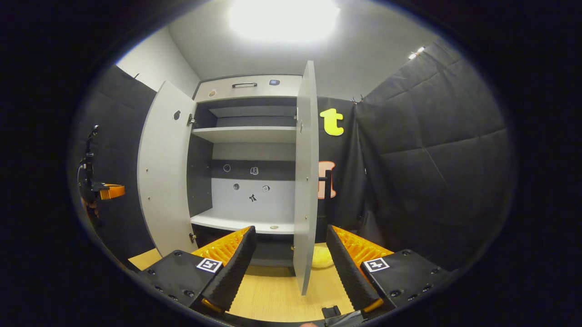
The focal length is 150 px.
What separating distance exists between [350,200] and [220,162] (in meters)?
0.951

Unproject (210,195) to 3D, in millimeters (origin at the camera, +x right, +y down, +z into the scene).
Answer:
(-467, 187, 734)

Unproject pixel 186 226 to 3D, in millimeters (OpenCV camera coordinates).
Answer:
(-444, 286, 444)

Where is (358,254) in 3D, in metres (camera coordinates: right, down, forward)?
(0.050, 0.075, 0.083)

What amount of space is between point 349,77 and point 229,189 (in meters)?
1.386

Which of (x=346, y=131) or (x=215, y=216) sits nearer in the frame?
(x=215, y=216)

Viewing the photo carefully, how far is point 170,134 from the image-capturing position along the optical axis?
1.204 ft

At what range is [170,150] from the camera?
0.380 m

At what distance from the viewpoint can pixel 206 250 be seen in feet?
0.268

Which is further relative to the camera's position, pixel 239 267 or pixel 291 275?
pixel 291 275

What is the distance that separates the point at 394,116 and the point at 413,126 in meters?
0.175

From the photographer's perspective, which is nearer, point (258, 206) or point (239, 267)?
point (239, 267)

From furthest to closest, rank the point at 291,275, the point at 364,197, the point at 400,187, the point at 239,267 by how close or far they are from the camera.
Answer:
the point at 364,197, the point at 400,187, the point at 291,275, the point at 239,267

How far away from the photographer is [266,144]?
797 millimetres

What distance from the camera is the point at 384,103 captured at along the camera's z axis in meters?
0.777

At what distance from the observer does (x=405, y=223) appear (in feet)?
1.907

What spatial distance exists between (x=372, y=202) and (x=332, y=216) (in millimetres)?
330

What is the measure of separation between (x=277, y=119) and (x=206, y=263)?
2.756 feet

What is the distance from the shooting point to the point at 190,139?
51.8 cm

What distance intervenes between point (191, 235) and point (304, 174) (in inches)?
23.16

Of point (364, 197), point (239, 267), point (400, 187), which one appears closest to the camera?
point (239, 267)

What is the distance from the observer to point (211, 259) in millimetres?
73

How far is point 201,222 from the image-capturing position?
495mm
